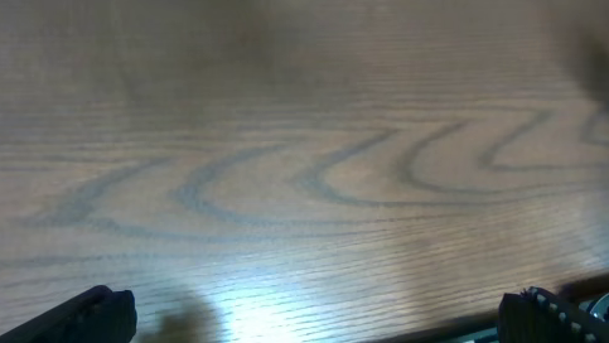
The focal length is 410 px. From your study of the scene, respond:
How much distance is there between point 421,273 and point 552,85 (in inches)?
10.34

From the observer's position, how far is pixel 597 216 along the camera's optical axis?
450mm

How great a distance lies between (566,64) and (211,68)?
1.301 feet

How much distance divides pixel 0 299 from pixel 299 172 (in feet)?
0.854

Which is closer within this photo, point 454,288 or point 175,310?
point 175,310

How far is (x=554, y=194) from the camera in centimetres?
44.0

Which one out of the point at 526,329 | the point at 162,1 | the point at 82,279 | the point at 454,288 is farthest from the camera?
the point at 454,288

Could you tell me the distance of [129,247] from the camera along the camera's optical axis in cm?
35.0

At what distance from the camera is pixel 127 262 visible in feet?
1.145

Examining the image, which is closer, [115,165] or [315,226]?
[115,165]

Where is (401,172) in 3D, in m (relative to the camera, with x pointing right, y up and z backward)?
(0.097, 0.000, -0.405)

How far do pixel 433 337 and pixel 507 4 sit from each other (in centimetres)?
36.7

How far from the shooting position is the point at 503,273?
421mm

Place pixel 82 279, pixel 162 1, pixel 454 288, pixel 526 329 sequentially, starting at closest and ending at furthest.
pixel 526 329 → pixel 82 279 → pixel 162 1 → pixel 454 288

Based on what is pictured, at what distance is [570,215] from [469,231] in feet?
0.425

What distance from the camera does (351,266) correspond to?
388mm

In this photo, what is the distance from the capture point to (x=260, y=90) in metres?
0.382

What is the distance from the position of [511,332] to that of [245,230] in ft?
0.976

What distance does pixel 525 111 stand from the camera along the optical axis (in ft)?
1.443

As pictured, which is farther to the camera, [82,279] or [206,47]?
[206,47]

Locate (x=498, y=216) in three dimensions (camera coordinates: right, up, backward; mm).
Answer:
(205, -47, -424)

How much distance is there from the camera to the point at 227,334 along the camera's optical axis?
36.2cm

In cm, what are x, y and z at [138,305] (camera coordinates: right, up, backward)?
(-13.9, -11.2, -34.8)
